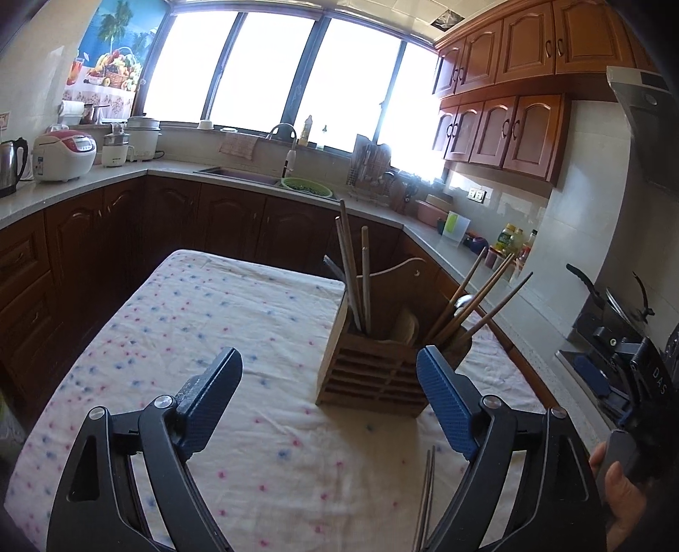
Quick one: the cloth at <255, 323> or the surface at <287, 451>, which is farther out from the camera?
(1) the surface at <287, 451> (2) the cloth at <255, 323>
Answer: 2
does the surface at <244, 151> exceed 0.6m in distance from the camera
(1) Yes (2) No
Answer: 1
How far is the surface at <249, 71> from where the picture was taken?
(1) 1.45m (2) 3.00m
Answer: 1
